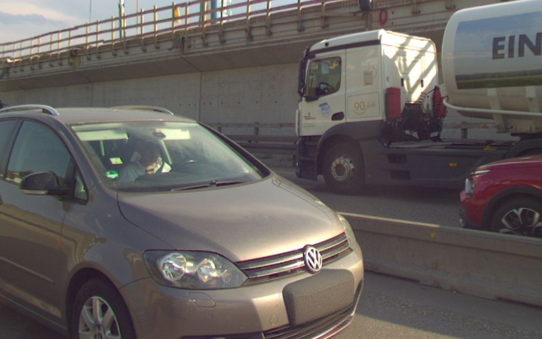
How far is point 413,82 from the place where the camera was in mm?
9779

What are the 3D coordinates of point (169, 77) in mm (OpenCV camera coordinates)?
(-4948, -4363, 26752)

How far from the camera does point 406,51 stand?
9.66 meters

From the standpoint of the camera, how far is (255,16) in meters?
20.8

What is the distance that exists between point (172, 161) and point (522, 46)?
5.89 meters

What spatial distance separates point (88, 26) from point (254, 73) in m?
12.2

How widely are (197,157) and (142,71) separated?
77.4 feet

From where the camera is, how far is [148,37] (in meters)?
25.8

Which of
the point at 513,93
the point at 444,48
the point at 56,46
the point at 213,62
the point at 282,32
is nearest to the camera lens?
the point at 513,93

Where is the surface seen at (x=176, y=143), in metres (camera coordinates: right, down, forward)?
(-0.82, -0.22, 4.79)

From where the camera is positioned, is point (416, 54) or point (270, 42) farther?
point (270, 42)

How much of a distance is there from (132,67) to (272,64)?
28.9 ft

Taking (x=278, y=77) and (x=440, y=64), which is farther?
(x=278, y=77)

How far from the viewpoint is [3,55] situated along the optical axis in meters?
37.8

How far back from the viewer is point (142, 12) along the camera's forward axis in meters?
25.9

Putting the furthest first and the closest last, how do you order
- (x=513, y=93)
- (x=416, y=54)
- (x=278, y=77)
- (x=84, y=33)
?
(x=84, y=33)
(x=278, y=77)
(x=416, y=54)
(x=513, y=93)

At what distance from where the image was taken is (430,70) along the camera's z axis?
10.4 meters

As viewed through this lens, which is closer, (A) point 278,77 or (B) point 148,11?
(A) point 278,77

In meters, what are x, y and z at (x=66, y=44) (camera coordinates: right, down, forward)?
(-11.49, -6.84, 30.95)

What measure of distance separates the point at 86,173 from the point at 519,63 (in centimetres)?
643

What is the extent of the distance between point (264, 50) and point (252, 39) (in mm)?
733

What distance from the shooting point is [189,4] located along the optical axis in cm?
2349

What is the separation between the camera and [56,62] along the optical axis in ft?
107
